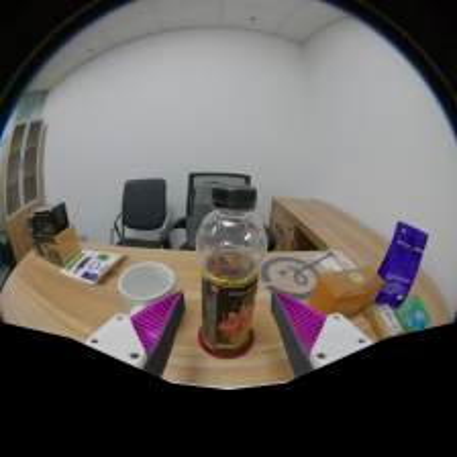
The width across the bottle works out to 5.1 centimetres.
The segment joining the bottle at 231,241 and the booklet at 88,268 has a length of 43.6 centimetres.
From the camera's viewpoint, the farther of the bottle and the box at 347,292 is the box.
